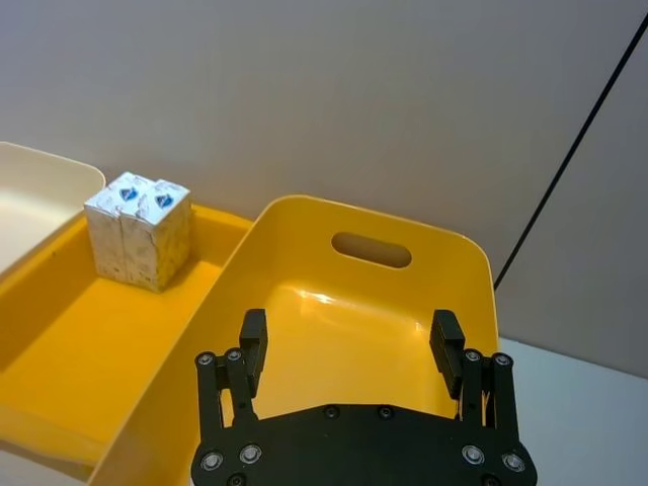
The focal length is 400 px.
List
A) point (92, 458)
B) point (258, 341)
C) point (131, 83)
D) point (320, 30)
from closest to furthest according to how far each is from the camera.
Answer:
point (258, 341), point (92, 458), point (320, 30), point (131, 83)

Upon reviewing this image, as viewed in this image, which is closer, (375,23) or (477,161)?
(375,23)

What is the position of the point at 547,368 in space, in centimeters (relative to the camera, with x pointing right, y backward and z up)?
(22.8, -40.7, -12.9)

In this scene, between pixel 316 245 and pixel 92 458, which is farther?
pixel 316 245

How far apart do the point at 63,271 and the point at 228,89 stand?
22.8 centimetres

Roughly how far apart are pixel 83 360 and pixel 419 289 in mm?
321

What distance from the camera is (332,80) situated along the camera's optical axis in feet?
1.025

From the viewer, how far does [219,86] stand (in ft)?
1.123

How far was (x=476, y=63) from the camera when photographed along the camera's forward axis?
27.6 centimetres

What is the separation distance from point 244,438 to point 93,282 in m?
0.369

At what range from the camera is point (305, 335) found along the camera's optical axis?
0.401 meters

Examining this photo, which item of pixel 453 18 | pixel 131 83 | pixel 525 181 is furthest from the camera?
pixel 131 83

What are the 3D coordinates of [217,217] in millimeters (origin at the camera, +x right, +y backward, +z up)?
(-113, -414, 27)

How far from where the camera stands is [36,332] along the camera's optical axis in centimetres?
35.6

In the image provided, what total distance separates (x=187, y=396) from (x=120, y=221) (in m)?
0.174

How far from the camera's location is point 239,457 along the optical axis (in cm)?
10.7

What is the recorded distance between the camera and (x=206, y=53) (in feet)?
1.072

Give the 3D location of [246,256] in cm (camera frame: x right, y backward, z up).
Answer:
(-6.6, -33.3, -1.1)

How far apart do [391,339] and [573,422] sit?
7.25 inches

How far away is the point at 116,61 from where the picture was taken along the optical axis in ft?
1.161

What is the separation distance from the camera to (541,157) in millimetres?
303

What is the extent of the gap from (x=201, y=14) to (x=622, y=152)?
33.1cm
